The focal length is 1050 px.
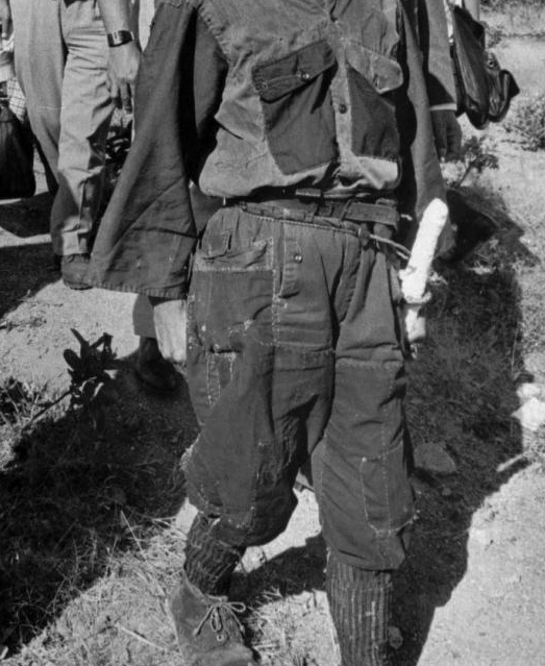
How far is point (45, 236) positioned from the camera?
17.2 feet

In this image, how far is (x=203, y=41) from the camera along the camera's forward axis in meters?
2.14

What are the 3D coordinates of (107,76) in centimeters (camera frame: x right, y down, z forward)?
(-70, -109, 443)

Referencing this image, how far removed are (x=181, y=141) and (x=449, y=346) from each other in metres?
2.68

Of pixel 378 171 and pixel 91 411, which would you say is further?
pixel 91 411

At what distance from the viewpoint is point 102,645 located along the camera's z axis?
285 cm

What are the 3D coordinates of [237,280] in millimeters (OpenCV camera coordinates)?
(-76, -112, 2242)

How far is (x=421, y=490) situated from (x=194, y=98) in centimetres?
200

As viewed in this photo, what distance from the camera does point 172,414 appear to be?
386cm

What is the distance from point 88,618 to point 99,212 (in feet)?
7.30

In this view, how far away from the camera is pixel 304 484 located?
3568 mm

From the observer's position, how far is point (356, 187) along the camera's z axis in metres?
2.24

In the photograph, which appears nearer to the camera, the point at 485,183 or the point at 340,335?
the point at 340,335

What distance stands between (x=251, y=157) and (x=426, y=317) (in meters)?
2.88

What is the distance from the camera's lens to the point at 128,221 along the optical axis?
7.45 ft

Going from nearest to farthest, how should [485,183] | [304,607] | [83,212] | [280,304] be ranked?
[280,304] → [304,607] → [83,212] → [485,183]

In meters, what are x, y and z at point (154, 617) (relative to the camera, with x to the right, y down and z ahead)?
(-0.32, 0.78, 2.97)

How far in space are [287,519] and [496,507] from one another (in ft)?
4.77

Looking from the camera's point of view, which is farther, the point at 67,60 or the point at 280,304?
the point at 67,60

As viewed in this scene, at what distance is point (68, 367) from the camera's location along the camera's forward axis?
4.09 metres

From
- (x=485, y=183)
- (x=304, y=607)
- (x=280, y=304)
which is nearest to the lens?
(x=280, y=304)

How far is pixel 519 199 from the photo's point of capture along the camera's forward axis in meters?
6.61

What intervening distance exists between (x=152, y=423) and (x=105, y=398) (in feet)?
0.73
